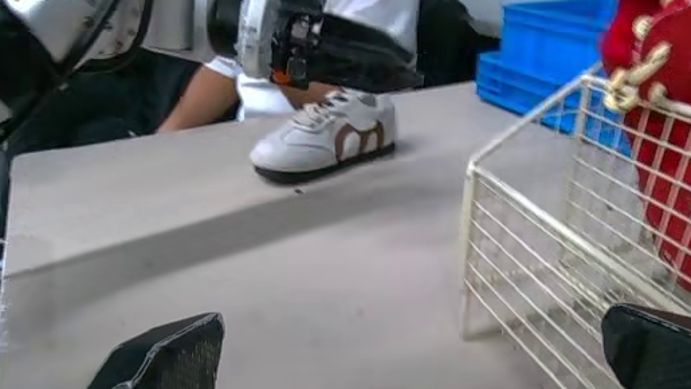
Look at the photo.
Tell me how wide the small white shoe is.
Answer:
About 2.6 inches
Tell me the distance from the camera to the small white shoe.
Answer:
About 19.4 inches
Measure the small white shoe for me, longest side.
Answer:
About 6.0 inches
